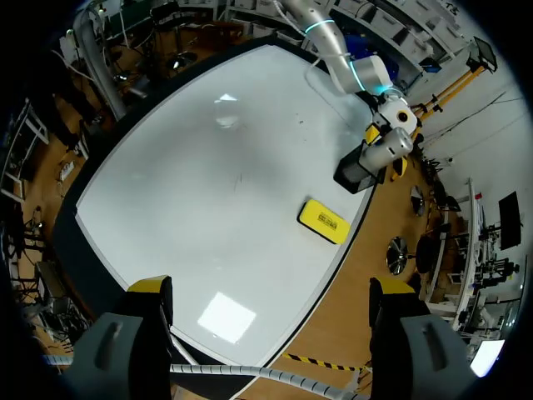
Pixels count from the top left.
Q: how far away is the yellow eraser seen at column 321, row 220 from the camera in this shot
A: 13.2 inches.
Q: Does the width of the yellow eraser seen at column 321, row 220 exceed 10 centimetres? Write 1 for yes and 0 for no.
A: 0
